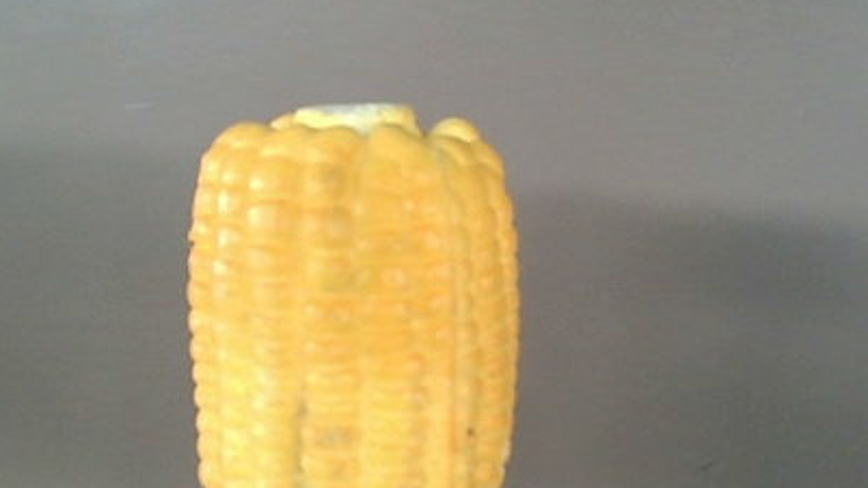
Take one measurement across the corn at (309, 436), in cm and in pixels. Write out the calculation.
Actual size ≈ 4.7 cm
Edges: (199, 436), (510, 436)
Apparent size = 510 - 199 = 311 px
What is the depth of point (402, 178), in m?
0.116
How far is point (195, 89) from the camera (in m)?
0.335
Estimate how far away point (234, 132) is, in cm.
12.5
